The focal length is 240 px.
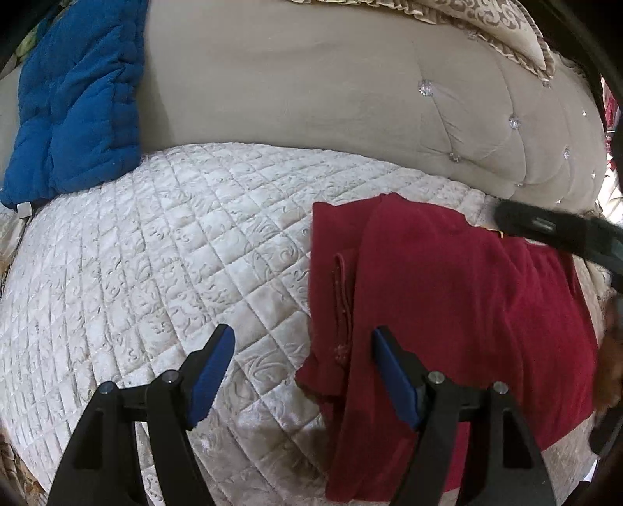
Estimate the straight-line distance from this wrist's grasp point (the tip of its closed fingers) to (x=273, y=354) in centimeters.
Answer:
4.7

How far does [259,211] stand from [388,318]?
16.8 centimetres

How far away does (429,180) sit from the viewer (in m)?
0.302

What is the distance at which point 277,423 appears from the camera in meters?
0.133

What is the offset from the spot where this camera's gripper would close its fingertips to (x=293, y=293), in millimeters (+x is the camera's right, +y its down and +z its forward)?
(-7, -13, 60)

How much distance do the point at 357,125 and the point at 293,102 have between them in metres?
0.098

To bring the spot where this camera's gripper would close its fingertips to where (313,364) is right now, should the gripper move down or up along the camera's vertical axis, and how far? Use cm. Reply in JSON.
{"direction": "down", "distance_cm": 2.6}

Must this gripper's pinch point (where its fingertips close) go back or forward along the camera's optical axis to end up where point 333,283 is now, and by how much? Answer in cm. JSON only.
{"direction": "forward", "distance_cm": 2.5}

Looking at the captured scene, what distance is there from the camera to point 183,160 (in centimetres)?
30.4

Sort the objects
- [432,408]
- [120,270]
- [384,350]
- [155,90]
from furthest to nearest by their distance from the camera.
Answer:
1. [155,90]
2. [120,270]
3. [384,350]
4. [432,408]

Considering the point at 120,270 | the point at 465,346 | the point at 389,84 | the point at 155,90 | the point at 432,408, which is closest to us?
the point at 432,408

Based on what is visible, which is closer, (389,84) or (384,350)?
(384,350)

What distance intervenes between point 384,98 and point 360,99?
1.34 inches

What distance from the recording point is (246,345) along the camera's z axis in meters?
0.165

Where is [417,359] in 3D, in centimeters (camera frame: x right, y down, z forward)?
(4.7, 3.8, 8.4)

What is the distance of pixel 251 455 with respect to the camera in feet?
0.388

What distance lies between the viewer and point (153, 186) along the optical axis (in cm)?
26.5

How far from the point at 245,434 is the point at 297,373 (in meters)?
0.058

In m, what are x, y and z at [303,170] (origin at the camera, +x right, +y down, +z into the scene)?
(0.002, -0.122, 0.287)

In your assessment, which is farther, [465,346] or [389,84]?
[389,84]

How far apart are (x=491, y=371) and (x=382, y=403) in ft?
0.271

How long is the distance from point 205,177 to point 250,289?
175 millimetres

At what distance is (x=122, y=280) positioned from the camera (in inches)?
7.30

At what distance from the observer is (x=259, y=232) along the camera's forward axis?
0.738ft

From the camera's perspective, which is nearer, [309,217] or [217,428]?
[217,428]

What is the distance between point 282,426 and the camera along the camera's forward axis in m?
0.132

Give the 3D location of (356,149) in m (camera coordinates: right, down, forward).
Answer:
(0.080, -0.173, 0.320)
